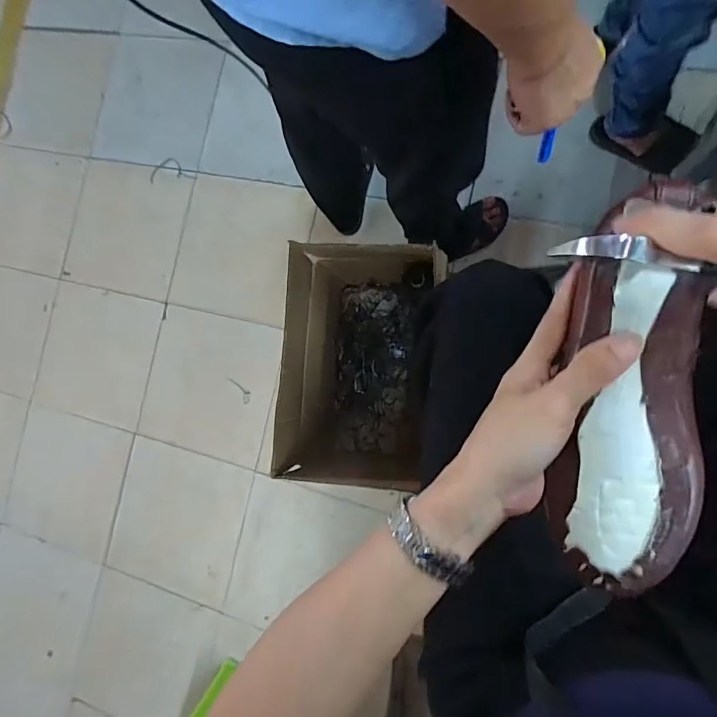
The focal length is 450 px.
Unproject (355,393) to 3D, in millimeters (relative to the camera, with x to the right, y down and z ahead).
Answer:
(-8, 91, 1177)

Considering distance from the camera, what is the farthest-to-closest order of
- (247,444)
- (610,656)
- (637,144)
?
(247,444), (637,144), (610,656)

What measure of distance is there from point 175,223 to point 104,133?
0.382m

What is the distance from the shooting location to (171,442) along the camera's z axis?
4.536ft

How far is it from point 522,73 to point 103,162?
141.8 centimetres

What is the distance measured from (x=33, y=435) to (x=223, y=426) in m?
0.562

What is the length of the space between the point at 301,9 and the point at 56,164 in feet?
4.749

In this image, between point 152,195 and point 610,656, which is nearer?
point 610,656

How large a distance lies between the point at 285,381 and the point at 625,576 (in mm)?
674

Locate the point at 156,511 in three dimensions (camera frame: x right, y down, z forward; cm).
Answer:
(-61.6, 46.6, 137.7)

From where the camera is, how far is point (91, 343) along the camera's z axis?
137.5cm

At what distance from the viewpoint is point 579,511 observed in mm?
263

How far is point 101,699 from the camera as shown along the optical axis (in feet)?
4.547

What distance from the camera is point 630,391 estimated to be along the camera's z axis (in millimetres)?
251

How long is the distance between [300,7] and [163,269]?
1180 millimetres

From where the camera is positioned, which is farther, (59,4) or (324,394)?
(59,4)

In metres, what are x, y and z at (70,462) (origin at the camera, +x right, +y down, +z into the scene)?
(-0.870, 0.315, 1.368)

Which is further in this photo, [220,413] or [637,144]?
[220,413]

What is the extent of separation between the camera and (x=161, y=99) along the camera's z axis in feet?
4.486

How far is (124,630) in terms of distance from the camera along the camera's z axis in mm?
1357

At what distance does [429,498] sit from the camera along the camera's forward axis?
25.5 cm

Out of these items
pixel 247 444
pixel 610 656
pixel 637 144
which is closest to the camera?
pixel 610 656

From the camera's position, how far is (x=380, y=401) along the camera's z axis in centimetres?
116.7
